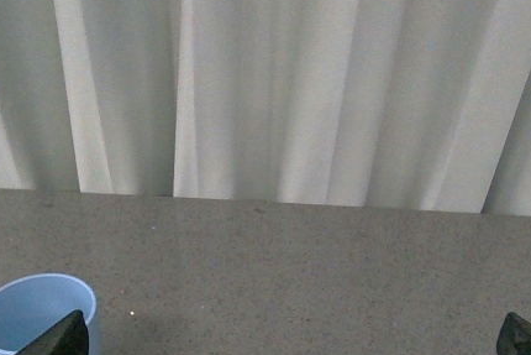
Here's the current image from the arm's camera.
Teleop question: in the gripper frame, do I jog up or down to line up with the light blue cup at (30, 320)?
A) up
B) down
B)
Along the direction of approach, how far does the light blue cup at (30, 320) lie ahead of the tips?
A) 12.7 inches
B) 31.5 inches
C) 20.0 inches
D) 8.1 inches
D)
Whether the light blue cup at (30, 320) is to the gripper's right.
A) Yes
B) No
B)
